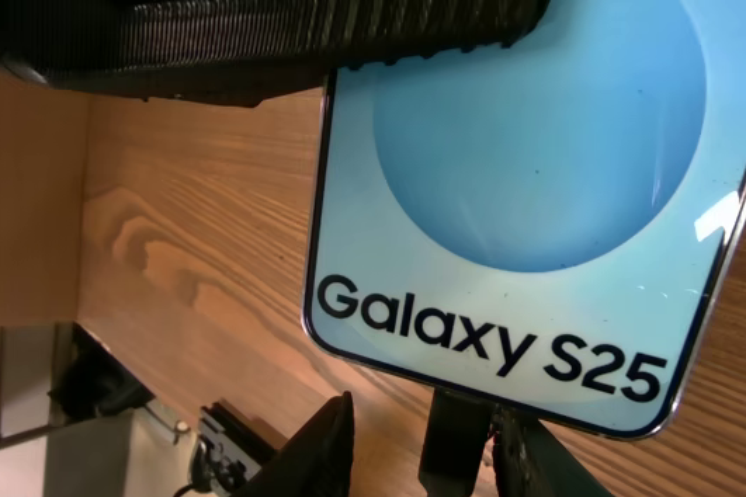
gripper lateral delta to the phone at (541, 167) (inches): right 0.7
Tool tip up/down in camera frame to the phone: up
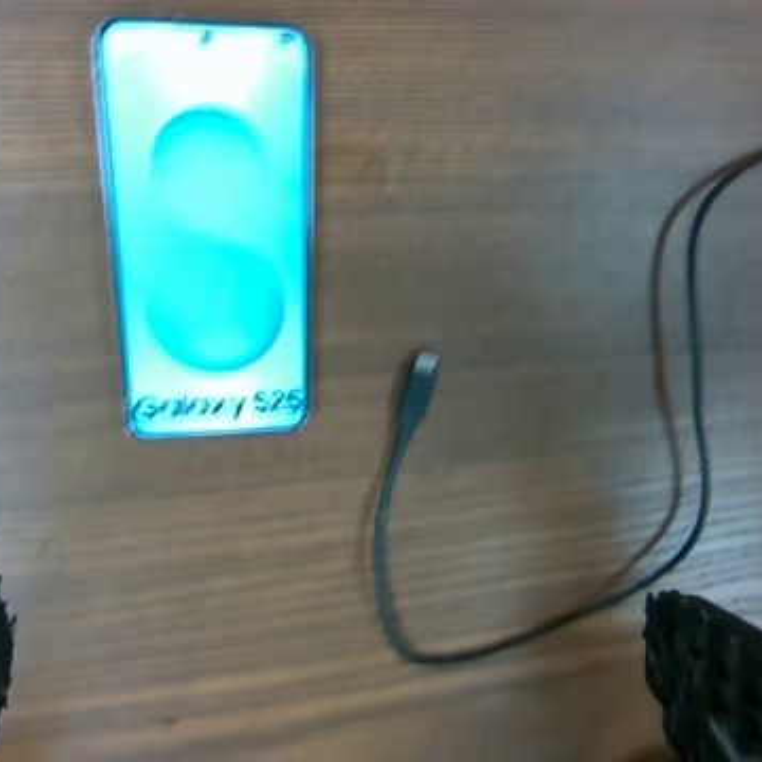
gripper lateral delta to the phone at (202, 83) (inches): left 1.8
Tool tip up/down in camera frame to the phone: up
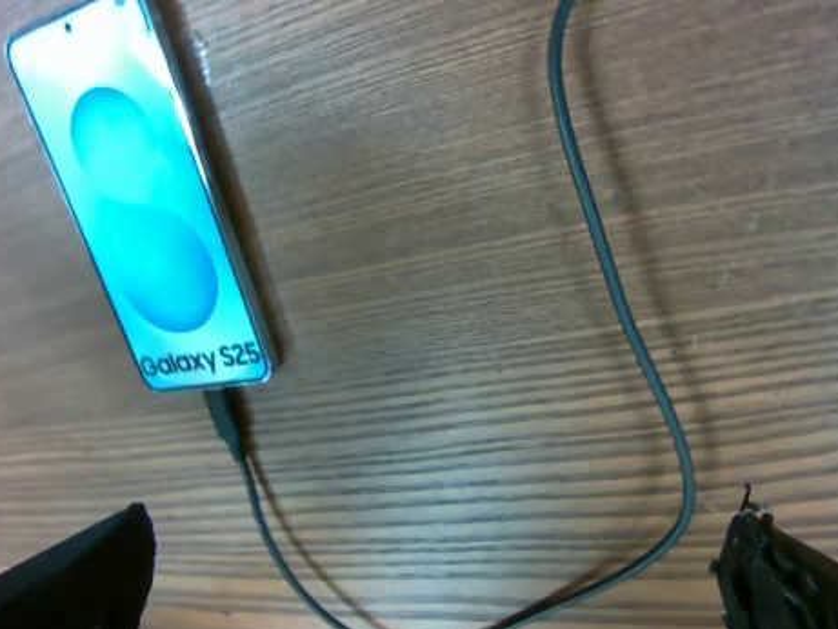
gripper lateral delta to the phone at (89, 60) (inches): left 4.9
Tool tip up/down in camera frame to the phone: up
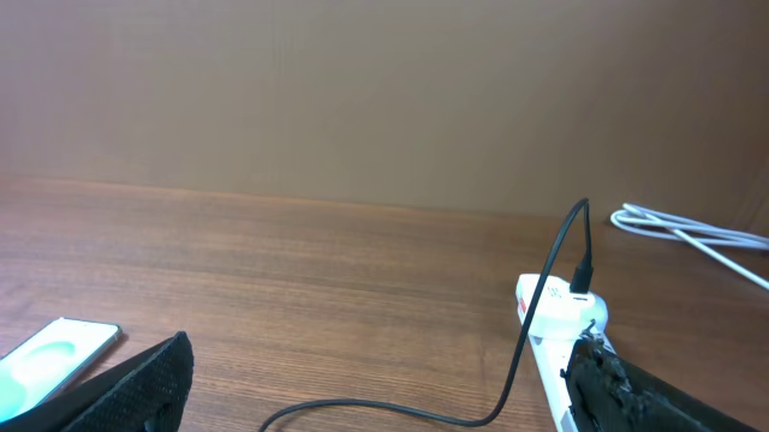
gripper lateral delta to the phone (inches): left 10.6
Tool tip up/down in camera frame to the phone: down
